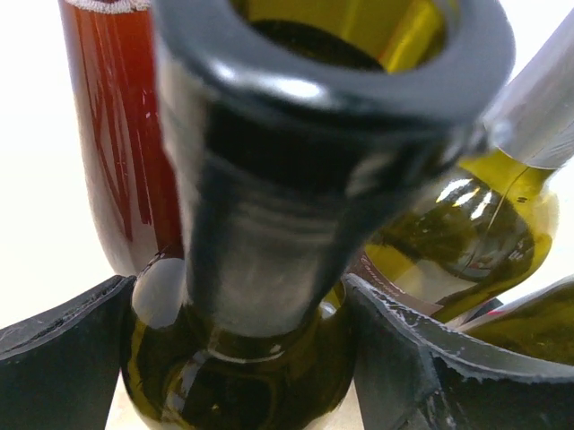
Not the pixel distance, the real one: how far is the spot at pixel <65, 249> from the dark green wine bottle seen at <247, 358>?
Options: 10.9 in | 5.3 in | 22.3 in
10.9 in
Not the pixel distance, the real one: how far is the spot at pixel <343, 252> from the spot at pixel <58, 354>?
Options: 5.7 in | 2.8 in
2.8 in
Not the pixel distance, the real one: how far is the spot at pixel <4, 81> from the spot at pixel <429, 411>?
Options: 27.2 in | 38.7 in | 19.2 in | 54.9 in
19.2 in
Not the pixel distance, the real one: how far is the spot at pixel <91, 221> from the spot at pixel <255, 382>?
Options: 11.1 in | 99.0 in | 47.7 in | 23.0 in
11.1 in
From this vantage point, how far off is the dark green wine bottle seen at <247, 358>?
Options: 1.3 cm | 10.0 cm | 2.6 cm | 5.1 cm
10.0 cm
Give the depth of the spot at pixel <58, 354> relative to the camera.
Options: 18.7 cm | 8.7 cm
8.7 cm
